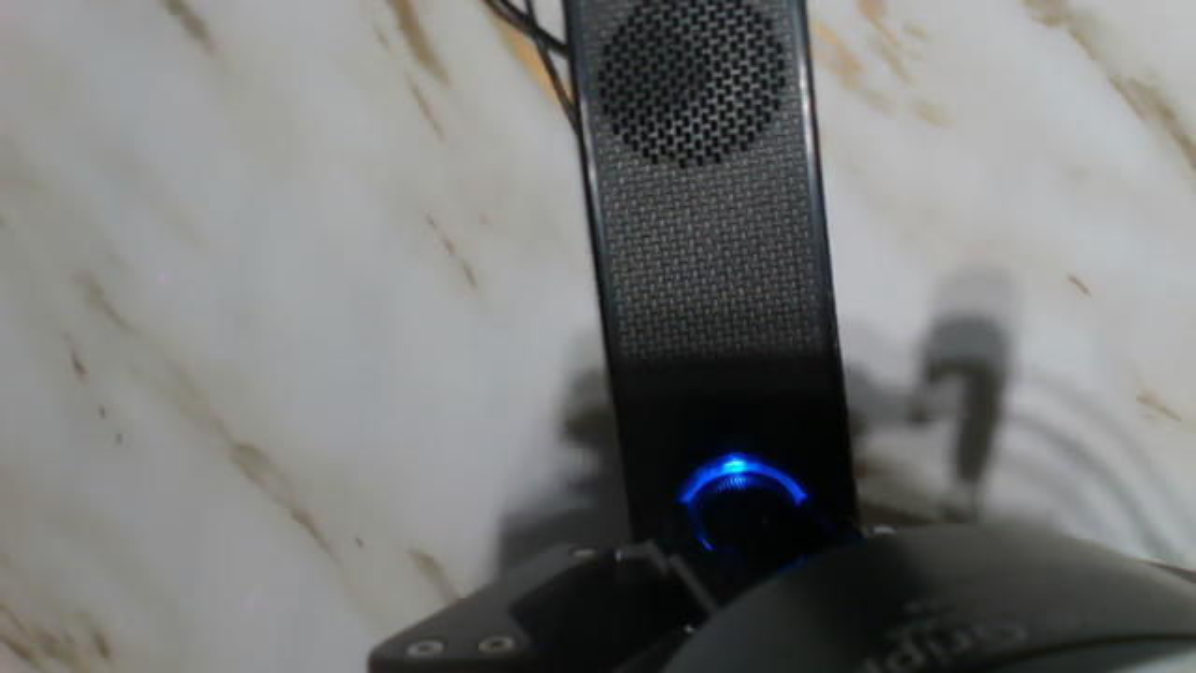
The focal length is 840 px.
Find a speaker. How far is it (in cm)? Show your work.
Pixel: (692, 66)
Edge pixels: (597, 272), (826, 248)
Apparent size = √((826 - 597)² + (272 - 248)²) = 230 px
Actual size ≈ 6.0 cm
Depth = focal length · actual size / apparent size = 840 · 6.0 / 230 = 21.9 cm
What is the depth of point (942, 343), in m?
0.265
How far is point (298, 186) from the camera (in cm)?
27.5
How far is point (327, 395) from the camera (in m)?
0.281
